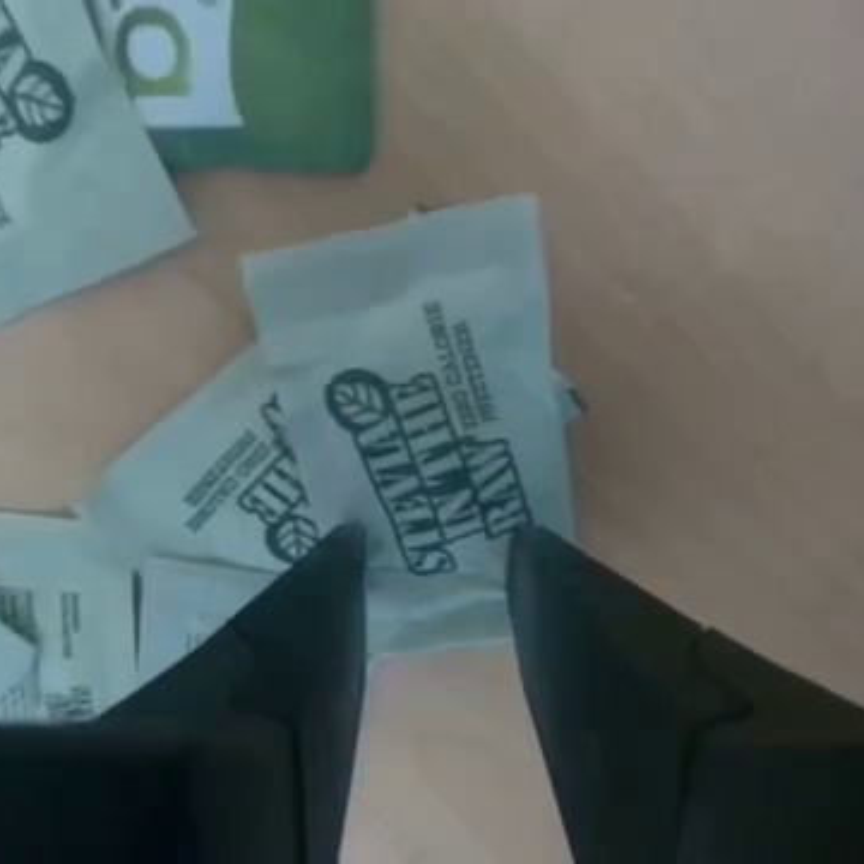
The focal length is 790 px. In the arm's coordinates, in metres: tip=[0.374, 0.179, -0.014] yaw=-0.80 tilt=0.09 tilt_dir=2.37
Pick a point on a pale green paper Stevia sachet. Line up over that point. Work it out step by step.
Pale green paper Stevia sachet: pixel (418, 409)
Spot straight below the gripper: (442, 564)
Offset right in the image ≈ -0.003 m
Offset up in the image ≈ 0.023 m
Image right, in the arm's axes = (cos(yaw), sin(yaw)) = (cos(-0.80), sin(-0.80)) = (0.697, -0.717)
Image up, in the arm's axes = (-sin(yaw), cos(yaw)) = (0.717, 0.697)
Move = offset right × image right + offset up × image up = -0.003 × (0.697, -0.717) + 0.023 × (0.717, 0.697) = (0.014, 0.018) m
New position = tip + move = (0.374, 0.179) + (0.014, 0.018) = (0.388, 0.197) m
Distance to move = √(0.014² + 0.018²) = 0.023 m
Lined up already (within 0.02 m)? 0.023 ≥ 0.02, so no
